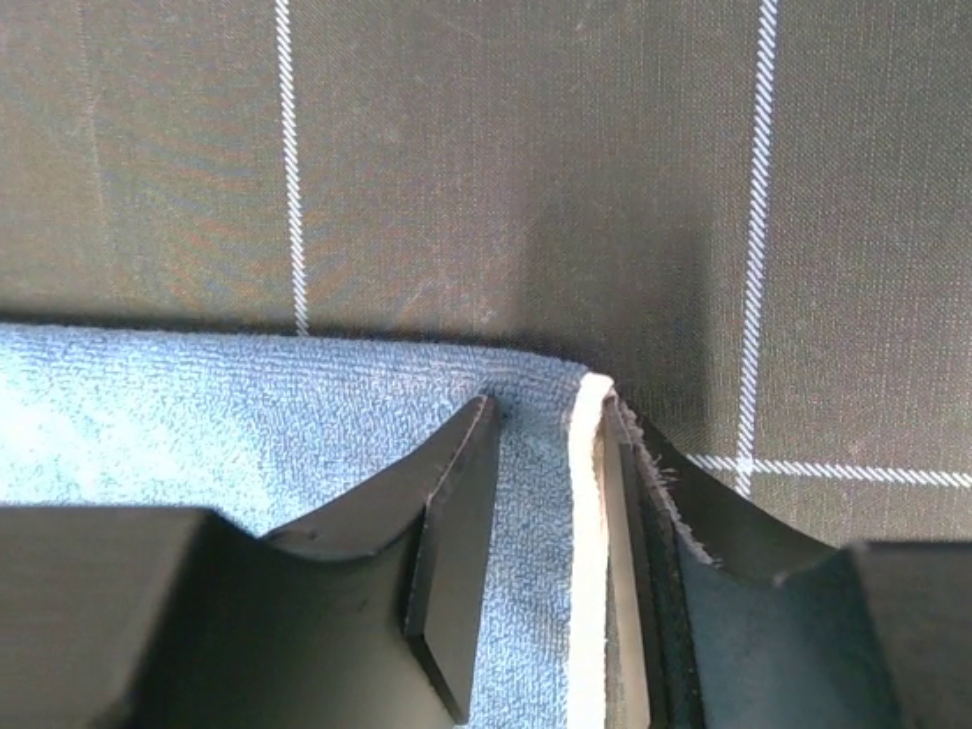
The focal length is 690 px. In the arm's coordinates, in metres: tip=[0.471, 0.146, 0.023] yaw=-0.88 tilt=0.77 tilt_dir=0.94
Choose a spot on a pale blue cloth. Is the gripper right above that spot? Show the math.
Pale blue cloth: pixel (254, 427)
Where the gripper would land: (547, 420)
Error right in the picture: about -0.073 m
Error up in the picture: about -0.006 m
Picture right, in the arm's axes = (cos(yaw), sin(yaw)) = (cos(-0.88), sin(-0.88)) = (0.637, -0.771)
Picture up, in the arm's axes = (-sin(yaw), cos(yaw)) = (0.771, 0.637)
Move = error right * picture right + error up * picture up = -0.073 * (0.637, -0.771) + (-0.006) * (0.771, 0.637) = (-0.051, 0.052) m
New position = tip + move = (0.471, 0.146) + (-0.051, 0.052) = (0.420, 0.198) m
Distance to move = sqrt((-0.051)^2 + 0.052^2) = 0.073 m
Lined up (within 0.02 m)? 0.073 >= 0.02, so no
